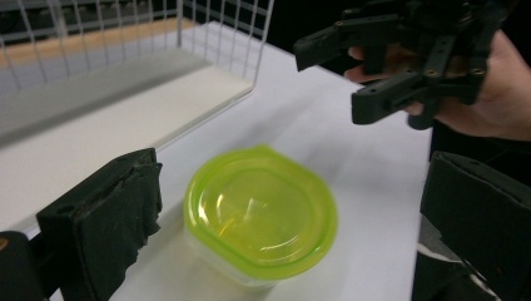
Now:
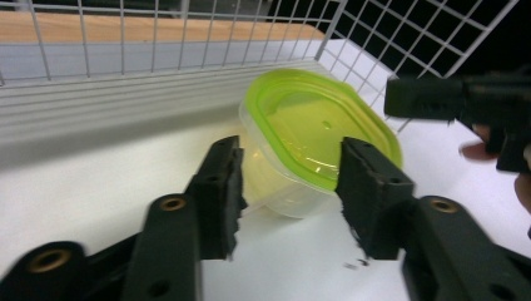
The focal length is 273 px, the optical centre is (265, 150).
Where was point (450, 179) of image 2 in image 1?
[302, 107]
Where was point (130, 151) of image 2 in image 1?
[14, 150]
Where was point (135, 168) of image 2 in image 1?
[22, 160]
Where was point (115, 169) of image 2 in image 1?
[4, 165]
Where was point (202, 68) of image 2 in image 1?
[69, 77]
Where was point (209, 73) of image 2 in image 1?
[77, 79]
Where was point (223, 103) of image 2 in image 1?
[94, 98]
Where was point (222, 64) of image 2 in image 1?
[88, 70]
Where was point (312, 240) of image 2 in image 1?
[187, 171]
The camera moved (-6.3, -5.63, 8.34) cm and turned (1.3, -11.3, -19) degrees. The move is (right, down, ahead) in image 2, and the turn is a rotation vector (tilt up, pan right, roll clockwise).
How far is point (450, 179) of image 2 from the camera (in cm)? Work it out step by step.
In image 1: (302, 107)
Lens distortion: small
Without the rotation = (302, 107) rotated by (-1.3, 11.3, 19) degrees = (370, 135)
Shift in x = 370 - 450 = -80 px
Pixels from centre = 370 - 265 = 105 px
Depth = (focal length × move right - pixels from centre × move ahead) / shift = (273 × (-6.3) - 105 × 8.34) / (-80) = (-1719.9 - 875.7) / (-80) = -2595.6 / (-80) = 32.4 cm
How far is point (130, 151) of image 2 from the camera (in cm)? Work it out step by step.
In image 1: (14, 150)
Lens distortion: small
Without the rotation = (14, 150) rotated by (-1.3, 11.3, 19) degrees = (109, 93)
Shift in y = 93 - 151 = -58 px
Pixels from centre = 93 - 150 = -57 px
Depth = (focal length × move down - pixels from centre × move ahead) / shift = (273 × (-5.63) - (-57) × 8.34) / (-58) = (-1536.99 - (-475.38)) / (-58) = -1061.61 / (-58) = 18.3 cm
